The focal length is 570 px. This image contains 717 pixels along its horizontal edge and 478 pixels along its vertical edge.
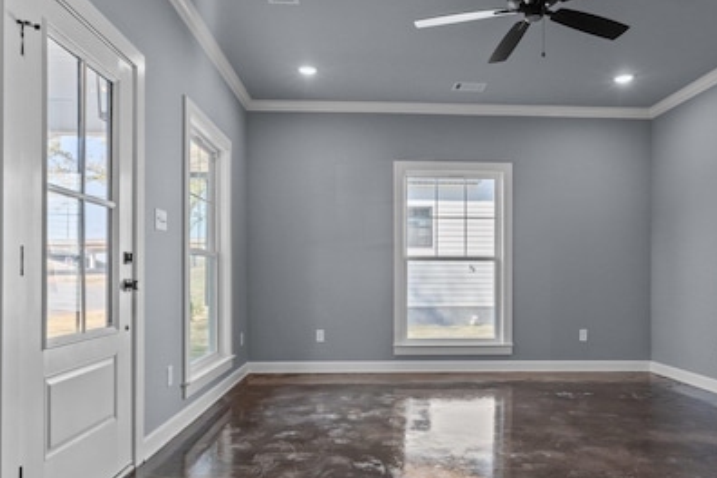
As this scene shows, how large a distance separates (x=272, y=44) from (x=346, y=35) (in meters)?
0.63

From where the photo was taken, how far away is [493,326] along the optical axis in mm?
6166

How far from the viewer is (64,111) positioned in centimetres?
260

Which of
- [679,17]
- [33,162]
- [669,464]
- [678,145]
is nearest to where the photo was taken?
[33,162]

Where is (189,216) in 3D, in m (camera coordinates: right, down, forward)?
(-1.21, -0.15, 4.17)

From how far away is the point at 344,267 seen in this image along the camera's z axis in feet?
20.3

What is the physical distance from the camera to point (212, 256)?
5097mm

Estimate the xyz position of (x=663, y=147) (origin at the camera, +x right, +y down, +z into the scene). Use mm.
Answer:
(3307, -981, 6015)

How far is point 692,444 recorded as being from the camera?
11.3 feet

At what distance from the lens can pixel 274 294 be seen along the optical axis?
6.17 metres

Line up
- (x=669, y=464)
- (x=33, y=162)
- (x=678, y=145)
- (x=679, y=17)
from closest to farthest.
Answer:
(x=33, y=162) → (x=669, y=464) → (x=679, y=17) → (x=678, y=145)

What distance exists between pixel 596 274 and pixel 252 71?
4174 millimetres

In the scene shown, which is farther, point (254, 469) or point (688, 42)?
point (688, 42)

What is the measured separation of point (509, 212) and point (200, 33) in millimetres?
3575

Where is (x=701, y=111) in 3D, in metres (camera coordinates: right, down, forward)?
(3.29, -1.21, 5.32)

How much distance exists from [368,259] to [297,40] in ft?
8.06

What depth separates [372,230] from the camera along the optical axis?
622 cm

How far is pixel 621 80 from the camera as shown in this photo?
5348 mm

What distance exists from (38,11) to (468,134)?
4660 mm

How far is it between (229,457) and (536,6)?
3.20m

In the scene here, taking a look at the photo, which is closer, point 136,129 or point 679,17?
point 136,129

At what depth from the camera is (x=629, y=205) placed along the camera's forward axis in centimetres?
622

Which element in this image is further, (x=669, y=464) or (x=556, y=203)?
(x=556, y=203)
